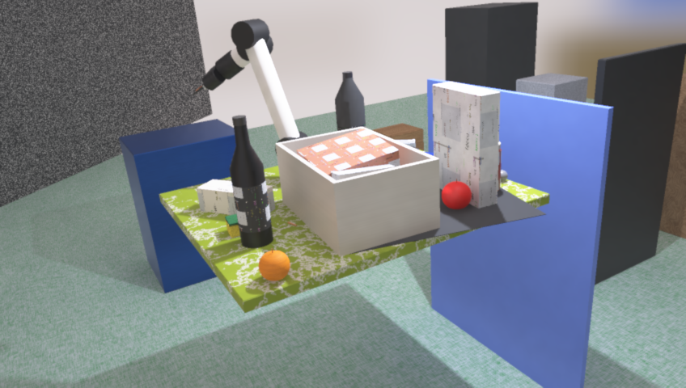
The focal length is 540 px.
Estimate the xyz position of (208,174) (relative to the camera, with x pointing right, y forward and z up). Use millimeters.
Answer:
(-664, 2640, 98)

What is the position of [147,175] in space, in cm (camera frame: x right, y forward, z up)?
(-91.0, 249.3, 8.9)

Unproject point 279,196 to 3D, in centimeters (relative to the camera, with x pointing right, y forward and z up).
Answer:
(-18.3, 154.0, -0.6)

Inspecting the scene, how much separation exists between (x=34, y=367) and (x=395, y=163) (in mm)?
1870

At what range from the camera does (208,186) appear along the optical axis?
1460 millimetres

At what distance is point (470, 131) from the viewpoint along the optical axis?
4.285 ft

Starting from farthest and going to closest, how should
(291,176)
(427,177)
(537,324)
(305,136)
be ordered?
(537,324)
(305,136)
(291,176)
(427,177)

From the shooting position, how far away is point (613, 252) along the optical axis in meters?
2.47

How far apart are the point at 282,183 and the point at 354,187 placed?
14.62 inches

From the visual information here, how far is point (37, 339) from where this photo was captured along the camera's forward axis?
2.42 meters

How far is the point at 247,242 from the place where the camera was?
123.5 centimetres

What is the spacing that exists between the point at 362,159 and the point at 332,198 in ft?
0.56

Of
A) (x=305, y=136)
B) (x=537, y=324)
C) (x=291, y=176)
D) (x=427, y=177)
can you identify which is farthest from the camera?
(x=537, y=324)

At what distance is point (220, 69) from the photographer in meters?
1.61

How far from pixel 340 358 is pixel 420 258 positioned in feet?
2.91

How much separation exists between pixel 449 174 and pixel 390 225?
0.32 metres

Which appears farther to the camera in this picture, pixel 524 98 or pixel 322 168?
pixel 524 98

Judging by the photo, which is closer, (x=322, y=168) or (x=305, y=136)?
(x=322, y=168)

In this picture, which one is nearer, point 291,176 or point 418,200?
point 418,200

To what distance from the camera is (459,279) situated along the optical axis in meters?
2.17

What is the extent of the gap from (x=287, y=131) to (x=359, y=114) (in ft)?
0.72

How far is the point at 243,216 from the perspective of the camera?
1211 mm

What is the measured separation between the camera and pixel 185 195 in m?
1.61
